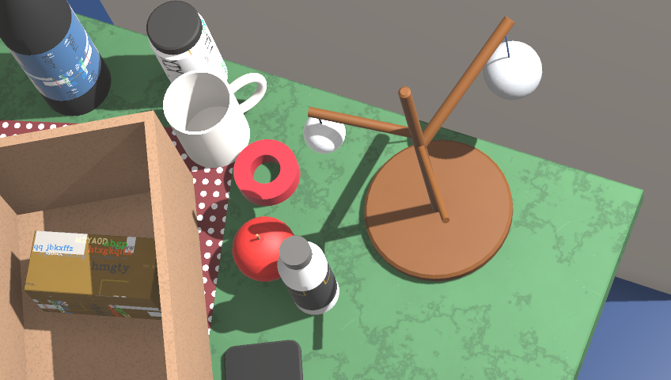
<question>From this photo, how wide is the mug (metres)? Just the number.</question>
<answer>0.09</answer>
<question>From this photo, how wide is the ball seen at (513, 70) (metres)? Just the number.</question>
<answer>0.05</answer>
